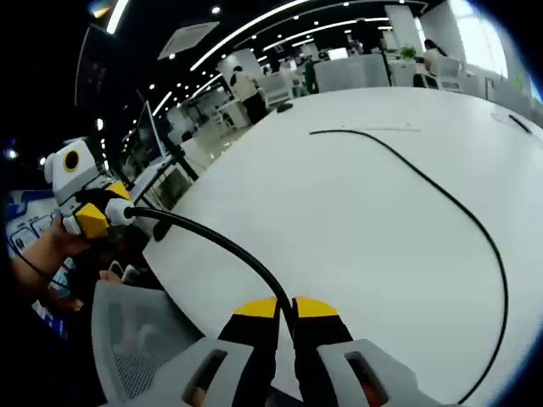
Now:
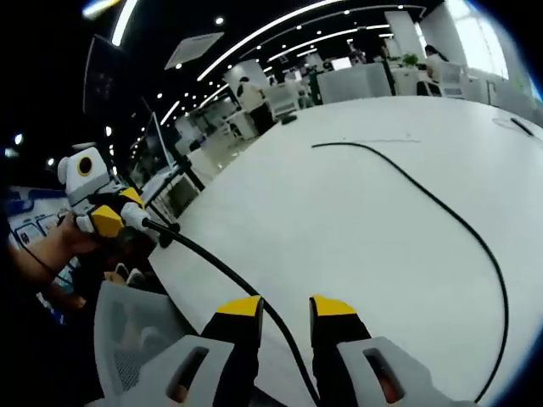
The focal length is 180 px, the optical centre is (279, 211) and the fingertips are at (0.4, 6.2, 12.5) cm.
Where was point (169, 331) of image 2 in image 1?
[168, 329]
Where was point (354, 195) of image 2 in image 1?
[356, 182]
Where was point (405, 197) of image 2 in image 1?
[407, 185]
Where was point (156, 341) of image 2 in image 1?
[156, 340]
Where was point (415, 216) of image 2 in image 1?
[419, 204]
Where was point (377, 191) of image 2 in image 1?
[379, 178]
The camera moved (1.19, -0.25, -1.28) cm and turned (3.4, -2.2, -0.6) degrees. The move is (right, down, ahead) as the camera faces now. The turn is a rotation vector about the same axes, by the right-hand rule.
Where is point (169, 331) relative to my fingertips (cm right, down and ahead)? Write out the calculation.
Same point in image 1: (168, 329)
Lens distortion: too large to triangulate
Depth ~ 21.5 cm
Right of the camera ~ -19.3 cm
Down from the camera ~ 21.1 cm
Offset = (right, down, depth) - fingertips = (-19.3, 21.1, 21.5) - (0.4, 6.2, 12.5) = (-19.7, 14.9, 9.0) cm
Between the fingers? no
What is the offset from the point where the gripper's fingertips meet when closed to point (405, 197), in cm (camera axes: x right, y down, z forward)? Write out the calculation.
Same point in image 1: (407, 185)
Lens distortion: too large to triangulate
Depth ~ 25.1 cm
Right of the camera ~ 21.2 cm
Down from the camera ~ -2.2 cm
Offset = (right, down, depth) - fingertips = (21.2, -2.2, 25.1) - (0.4, 6.2, 12.5) = (20.8, -8.4, 12.6) cm
Between the fingers? no
